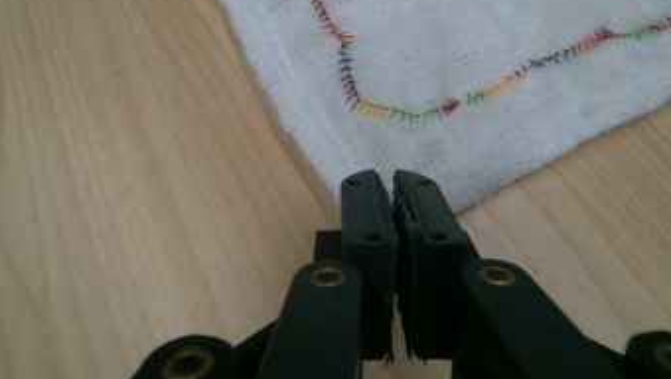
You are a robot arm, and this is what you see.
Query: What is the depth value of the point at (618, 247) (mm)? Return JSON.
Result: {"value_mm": 119}
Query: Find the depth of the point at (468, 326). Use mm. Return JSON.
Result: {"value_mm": 66}
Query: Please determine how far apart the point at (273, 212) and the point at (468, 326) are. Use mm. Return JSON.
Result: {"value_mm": 67}
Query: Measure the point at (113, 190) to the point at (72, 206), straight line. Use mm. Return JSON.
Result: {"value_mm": 11}
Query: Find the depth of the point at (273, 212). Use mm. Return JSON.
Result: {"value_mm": 119}
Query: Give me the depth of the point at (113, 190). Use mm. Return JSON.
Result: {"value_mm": 119}
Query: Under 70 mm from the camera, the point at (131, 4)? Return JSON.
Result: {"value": false}
